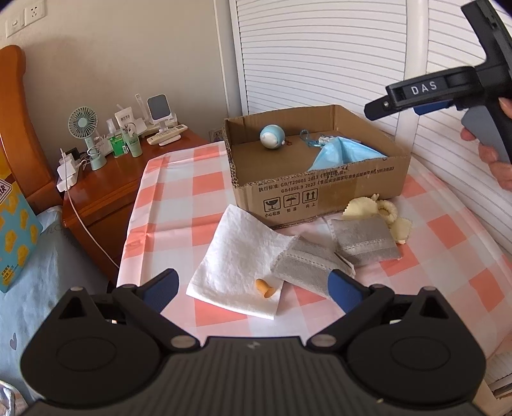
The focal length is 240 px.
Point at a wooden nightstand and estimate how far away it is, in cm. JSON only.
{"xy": [104, 194], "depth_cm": 52.2}
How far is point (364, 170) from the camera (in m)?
0.274
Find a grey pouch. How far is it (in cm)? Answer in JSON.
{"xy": [365, 242], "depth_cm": 25.5}
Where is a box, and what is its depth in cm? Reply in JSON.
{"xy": [274, 187], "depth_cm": 26.4}
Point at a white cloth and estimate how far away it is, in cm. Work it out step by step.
Pixel: (242, 252)
Endpoints: (208, 248), (282, 283)
Apparent size = √((282 − 208)² + (283 − 248)²) = 82 px
Actual size ≈ 8.9 cm
Distance from the camera = focal length × actual size / apparent size = 240 × 8.9 / 82 = 26.0 cm
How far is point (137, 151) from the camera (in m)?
0.639
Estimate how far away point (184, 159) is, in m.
0.472
